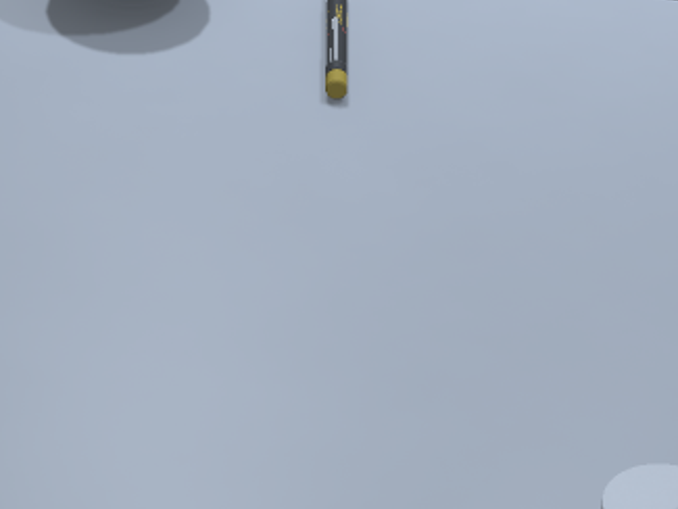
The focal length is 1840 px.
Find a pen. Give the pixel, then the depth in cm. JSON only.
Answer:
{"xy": [336, 40], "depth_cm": 89.1}

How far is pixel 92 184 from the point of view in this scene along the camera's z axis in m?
0.78

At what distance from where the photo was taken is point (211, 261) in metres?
0.74

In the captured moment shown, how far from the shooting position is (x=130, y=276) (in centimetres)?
72.8

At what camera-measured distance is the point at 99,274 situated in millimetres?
728

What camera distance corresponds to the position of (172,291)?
2.366 ft
